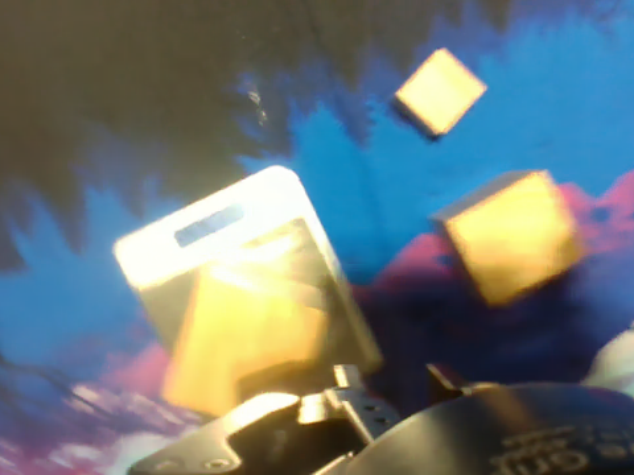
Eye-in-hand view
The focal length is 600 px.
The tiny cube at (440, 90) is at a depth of 29.9 cm.
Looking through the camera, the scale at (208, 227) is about 32.3 cm away.
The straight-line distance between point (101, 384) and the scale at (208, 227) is 11.2 cm.
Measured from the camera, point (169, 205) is 33.1 cm away.
